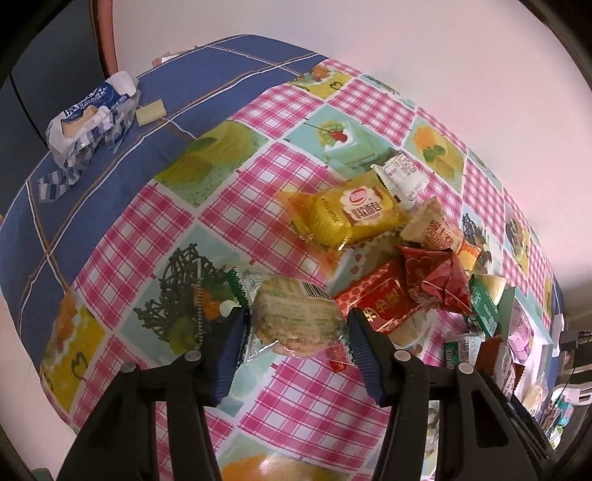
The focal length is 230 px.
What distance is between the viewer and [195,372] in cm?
6.6

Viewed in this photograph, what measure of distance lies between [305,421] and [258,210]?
18.0cm

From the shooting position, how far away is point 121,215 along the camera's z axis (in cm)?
16.4

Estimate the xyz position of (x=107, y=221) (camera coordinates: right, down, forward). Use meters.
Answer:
(-0.178, -0.031, 0.160)

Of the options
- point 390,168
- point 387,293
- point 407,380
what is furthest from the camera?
point 390,168

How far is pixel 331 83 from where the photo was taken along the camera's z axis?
0.292 m

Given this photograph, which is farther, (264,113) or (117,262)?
(264,113)

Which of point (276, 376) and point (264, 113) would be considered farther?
point (264, 113)

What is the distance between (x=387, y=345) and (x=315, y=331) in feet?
0.114

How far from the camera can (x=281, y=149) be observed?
0.220 m

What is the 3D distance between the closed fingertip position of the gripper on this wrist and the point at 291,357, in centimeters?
5.2

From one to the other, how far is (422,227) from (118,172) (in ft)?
1.054

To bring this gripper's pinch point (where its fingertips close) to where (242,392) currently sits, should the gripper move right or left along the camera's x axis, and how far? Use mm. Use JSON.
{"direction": "left", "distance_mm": 39}

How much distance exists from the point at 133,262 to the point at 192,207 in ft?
0.233

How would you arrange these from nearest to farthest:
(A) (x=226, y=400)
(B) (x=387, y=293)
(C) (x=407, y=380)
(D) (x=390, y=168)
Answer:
(C) (x=407, y=380) < (A) (x=226, y=400) < (B) (x=387, y=293) < (D) (x=390, y=168)

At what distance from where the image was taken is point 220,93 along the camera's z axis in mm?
240

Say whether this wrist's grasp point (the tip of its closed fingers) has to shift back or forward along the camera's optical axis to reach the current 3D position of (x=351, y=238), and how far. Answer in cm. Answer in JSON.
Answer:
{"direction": "forward", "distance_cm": 3.3}

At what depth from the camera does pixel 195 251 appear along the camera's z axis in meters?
0.170

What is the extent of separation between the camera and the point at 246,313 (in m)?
0.102

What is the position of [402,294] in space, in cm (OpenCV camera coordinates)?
(9.6, 3.6, 18.4)

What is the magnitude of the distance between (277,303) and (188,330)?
93 millimetres

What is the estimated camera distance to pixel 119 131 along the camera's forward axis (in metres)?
0.168

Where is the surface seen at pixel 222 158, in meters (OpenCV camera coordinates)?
(-0.071, -0.095, 0.202)

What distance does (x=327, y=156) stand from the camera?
0.229 meters

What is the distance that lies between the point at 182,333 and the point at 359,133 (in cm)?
29.4

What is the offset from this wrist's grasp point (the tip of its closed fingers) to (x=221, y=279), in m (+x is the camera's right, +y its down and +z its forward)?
(-0.056, -0.015, 0.037)

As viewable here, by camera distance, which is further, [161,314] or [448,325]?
[448,325]
